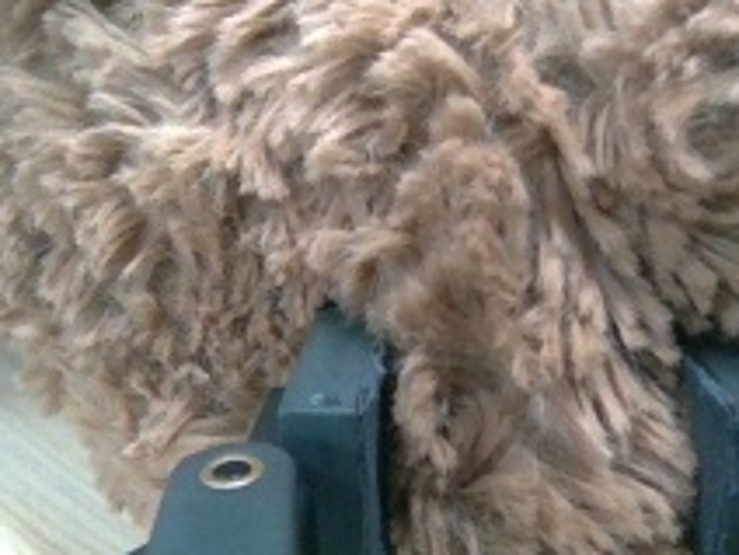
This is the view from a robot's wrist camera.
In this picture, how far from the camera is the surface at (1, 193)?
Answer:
The surface at (1, 193) sits about 4.7in away.
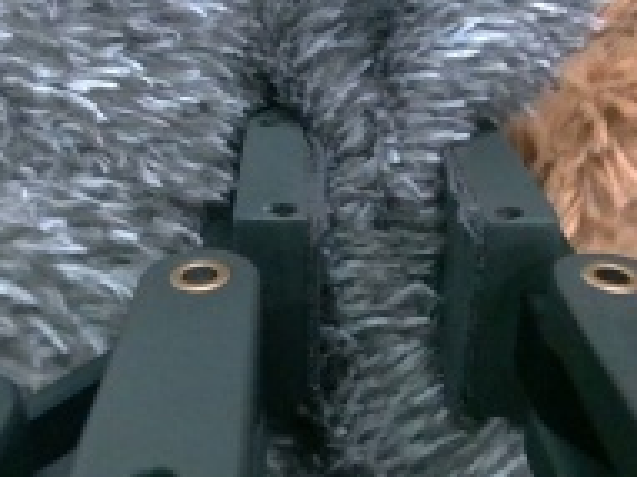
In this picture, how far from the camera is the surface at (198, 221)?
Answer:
The surface at (198, 221) sits about 3.9in away.
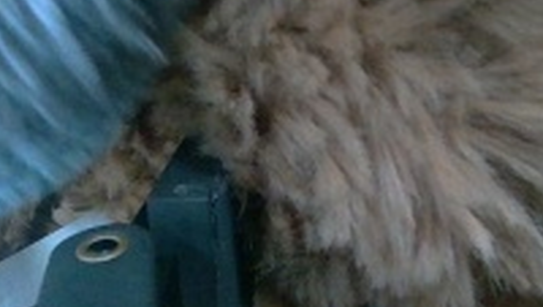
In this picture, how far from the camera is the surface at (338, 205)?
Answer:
The surface at (338, 205) sits about 3.0in away.
